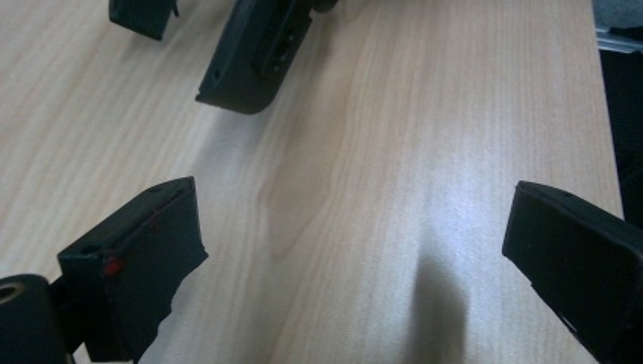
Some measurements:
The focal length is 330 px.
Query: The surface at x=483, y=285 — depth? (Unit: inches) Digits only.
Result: 4.6
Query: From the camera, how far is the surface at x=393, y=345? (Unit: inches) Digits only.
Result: 4.3
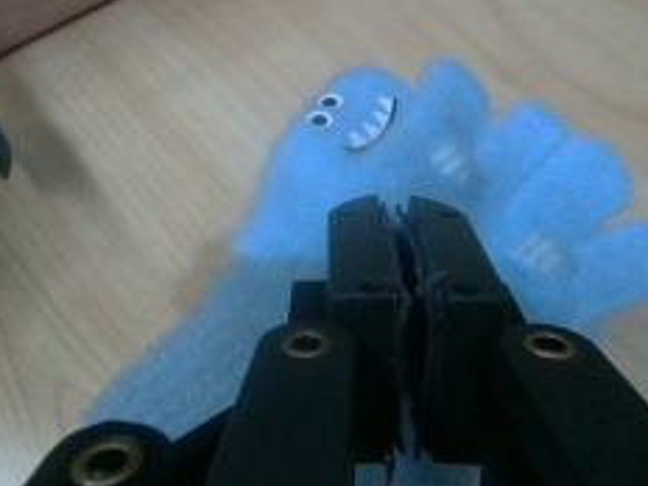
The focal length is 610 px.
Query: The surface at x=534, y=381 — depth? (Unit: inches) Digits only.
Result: 2.6
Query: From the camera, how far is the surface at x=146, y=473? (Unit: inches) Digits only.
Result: 2.2
